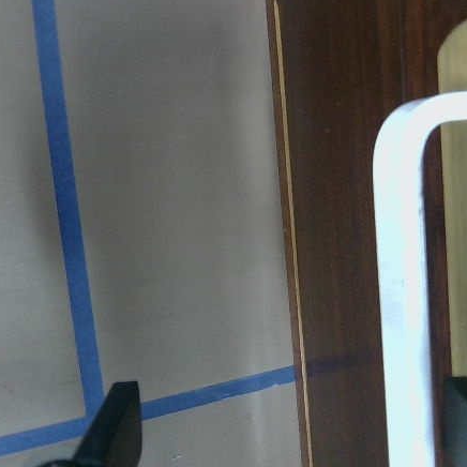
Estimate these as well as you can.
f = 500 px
[request] The white handle at (403, 274): nearer than 3.6 centimetres to the end effector's fingertips? Return a boolean.
[reply] false
